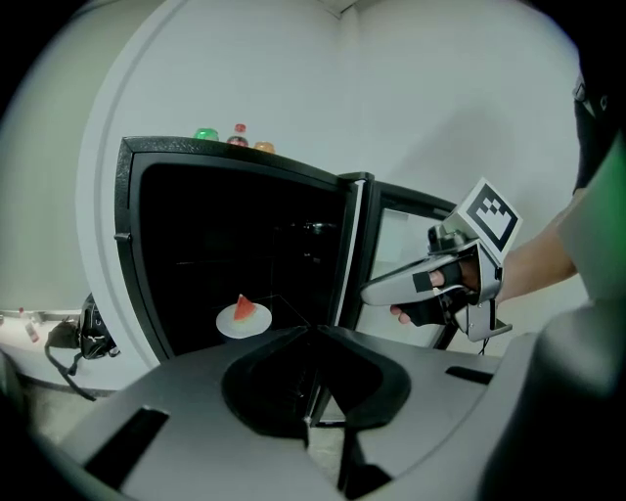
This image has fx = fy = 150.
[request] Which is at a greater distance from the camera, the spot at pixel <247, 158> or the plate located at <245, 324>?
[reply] The plate located at <245, 324>
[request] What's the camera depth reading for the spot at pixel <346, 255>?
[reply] 29.9cm
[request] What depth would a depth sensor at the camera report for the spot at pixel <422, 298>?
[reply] 13.7cm
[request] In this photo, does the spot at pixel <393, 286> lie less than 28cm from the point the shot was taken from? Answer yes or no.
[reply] Yes
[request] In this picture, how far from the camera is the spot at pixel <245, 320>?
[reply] 42.0cm
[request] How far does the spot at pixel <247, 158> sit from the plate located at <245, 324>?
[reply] 44.3cm
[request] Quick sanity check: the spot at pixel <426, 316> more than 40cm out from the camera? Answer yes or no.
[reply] No
